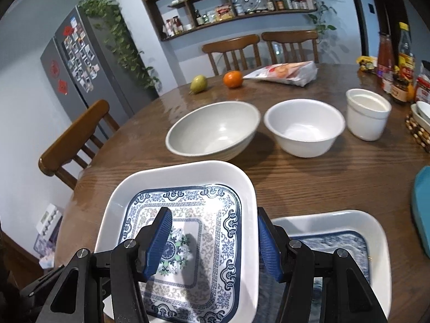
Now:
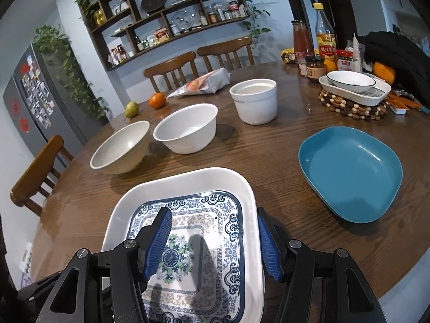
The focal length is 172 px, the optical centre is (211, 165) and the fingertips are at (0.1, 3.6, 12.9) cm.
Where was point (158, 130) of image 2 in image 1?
[269, 119]
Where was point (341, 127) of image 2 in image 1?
out of view
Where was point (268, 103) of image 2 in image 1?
[382, 122]
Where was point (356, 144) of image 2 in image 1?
out of view
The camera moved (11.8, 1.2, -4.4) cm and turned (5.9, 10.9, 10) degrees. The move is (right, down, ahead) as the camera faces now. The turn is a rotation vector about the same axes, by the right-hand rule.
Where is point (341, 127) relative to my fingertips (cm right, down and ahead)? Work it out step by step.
Same point in image 1: out of view, so can't triangulate
Estimated depth ≈ 17.9 cm
Right of the camera ≈ 17.6 cm
Down from the camera ≈ -5.2 cm
Offset = (right, down, depth) - fingertips = (17.6, -5.2, 17.9) - (0.1, 3.6, 12.9) = (17.5, -8.8, 5.0) cm
Between the fingers? no
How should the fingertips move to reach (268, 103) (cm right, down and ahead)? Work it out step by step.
Same point in image 1: (382, 122)
Lens distortion: too large to triangulate
Estimated depth ≈ 24.8 cm
Right of the camera ≈ 9.1 cm
Down from the camera ≈ -9.9 cm
Offset = (right, down, depth) - fingertips = (9.1, -9.9, 24.8) - (0.1, 3.6, 12.9) = (9.0, -13.5, 11.9) cm
Between the fingers? no
